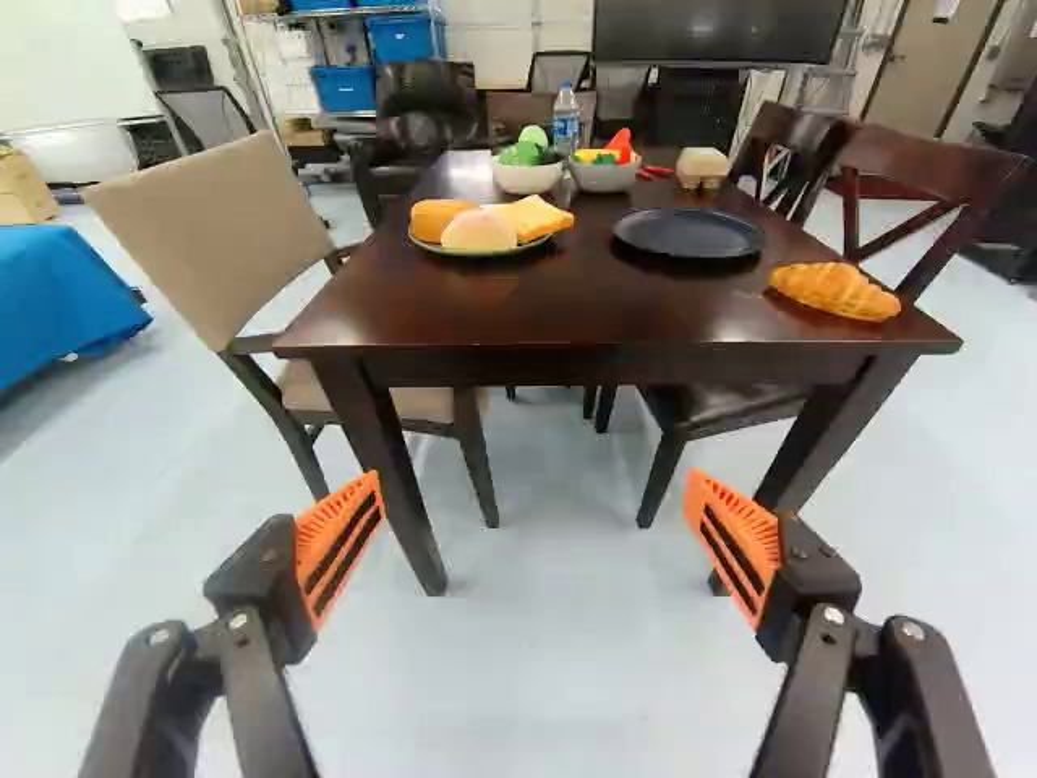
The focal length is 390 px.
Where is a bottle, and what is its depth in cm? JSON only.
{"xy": [566, 119], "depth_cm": 89.6}
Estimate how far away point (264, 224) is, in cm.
83.5
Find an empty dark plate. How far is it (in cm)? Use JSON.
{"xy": [687, 237], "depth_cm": 67.4}
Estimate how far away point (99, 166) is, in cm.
398.4
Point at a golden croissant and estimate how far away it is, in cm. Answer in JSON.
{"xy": [836, 292], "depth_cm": 45.7}
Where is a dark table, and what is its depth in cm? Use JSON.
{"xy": [601, 323], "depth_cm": 46.4}
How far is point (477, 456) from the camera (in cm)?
88.9
